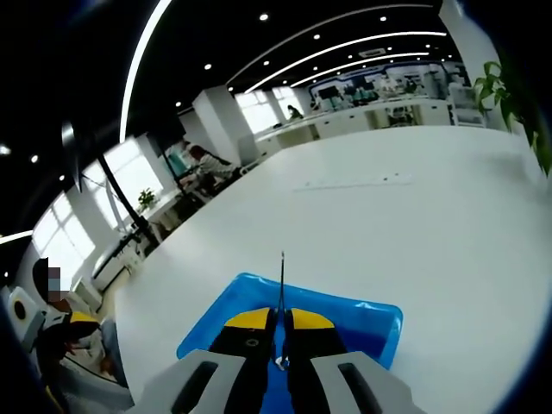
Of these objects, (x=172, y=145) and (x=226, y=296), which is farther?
(x=172, y=145)

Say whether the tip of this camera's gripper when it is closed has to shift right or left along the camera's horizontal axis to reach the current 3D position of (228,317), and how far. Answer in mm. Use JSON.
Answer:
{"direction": "left", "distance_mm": 59}

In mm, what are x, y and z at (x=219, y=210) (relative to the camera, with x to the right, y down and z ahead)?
(-198, -37, 592)

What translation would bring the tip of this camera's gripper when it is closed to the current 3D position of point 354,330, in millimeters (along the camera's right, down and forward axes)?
(63, 35, 4)

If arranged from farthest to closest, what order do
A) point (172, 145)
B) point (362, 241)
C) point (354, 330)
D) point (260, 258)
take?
1. point (172, 145)
2. point (260, 258)
3. point (362, 241)
4. point (354, 330)

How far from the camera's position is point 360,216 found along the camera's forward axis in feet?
0.898

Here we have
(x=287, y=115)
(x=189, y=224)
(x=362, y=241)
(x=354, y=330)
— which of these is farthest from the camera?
(x=287, y=115)

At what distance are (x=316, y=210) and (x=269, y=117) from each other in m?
5.697

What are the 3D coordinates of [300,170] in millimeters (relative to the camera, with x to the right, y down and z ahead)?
(75, -170, 591)

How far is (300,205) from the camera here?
15.14 inches

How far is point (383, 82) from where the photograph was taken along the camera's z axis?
3154mm

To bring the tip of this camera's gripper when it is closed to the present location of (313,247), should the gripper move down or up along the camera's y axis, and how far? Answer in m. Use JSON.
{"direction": "up", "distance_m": 0.023}

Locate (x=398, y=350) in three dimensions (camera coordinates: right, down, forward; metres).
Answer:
(0.103, 0.111, 0.100)

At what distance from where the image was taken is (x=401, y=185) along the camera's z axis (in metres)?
0.290

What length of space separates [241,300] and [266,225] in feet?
0.670

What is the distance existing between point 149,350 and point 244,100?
5.693 m

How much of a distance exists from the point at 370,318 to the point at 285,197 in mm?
372

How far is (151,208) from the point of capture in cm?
223.1

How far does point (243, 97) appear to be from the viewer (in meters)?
4.382

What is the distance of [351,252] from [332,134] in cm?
255.2

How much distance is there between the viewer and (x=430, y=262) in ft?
0.489

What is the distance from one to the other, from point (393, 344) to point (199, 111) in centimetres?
474.0

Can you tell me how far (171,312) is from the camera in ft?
0.830

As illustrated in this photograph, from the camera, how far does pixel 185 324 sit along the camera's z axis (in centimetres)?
22.0

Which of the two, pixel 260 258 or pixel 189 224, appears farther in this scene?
pixel 189 224

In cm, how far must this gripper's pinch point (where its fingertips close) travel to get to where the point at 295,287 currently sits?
2.6
